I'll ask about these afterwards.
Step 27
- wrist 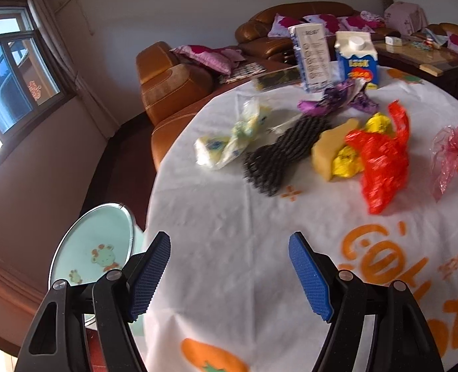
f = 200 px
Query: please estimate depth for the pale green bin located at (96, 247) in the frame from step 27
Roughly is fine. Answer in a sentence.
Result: It's roughly 340 millimeters from the lens.
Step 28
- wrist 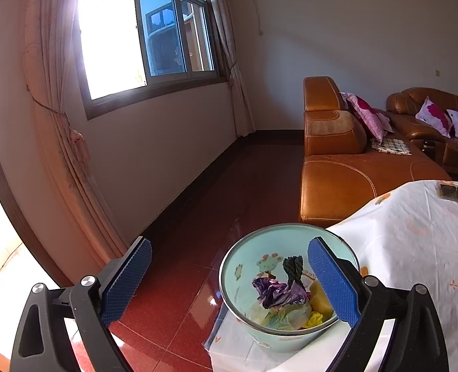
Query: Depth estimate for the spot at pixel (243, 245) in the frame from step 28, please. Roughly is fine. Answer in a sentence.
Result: It's about 357 millimeters away.
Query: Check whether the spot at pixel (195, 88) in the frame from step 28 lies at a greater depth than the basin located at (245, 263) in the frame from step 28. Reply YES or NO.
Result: YES
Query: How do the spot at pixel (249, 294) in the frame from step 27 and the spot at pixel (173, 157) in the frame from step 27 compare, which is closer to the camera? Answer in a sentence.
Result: It looks like the spot at pixel (249, 294) in the frame from step 27 is nearer.
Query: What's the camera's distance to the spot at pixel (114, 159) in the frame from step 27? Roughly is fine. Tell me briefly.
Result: Looks like 2019 millimeters.
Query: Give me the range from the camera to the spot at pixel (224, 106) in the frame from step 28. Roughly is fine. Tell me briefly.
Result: Close to 2228 millimeters.
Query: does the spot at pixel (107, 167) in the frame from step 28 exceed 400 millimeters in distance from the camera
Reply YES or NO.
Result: YES
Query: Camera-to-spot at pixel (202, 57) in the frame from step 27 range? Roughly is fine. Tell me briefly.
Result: Somewhere near 1234 millimeters.
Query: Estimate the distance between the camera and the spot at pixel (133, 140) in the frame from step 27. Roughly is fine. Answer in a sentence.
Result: It's roughly 2148 millimeters from the lens.
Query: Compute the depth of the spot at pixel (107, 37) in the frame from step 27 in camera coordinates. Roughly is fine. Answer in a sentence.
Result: The depth is 1653 millimeters.
